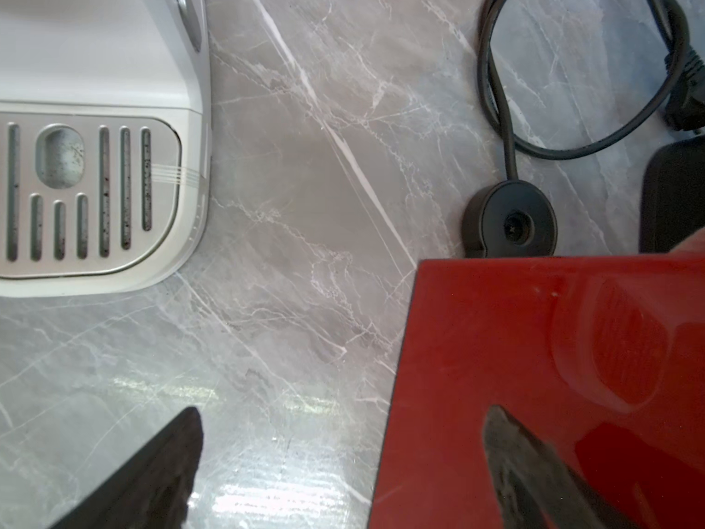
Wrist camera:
After spinning the image a half circle, would the black plug located at [703, 99] lie right or left of centre?
left
Sweeping right in the camera image, does the gripper travel away from or toward the round black disc located at [509, 226]?
toward
If a flashlight at the round black disc located at [509, 226] were aimed straight at the black plug located at [703, 99], which way across the photo would its beam point, right or left?
right
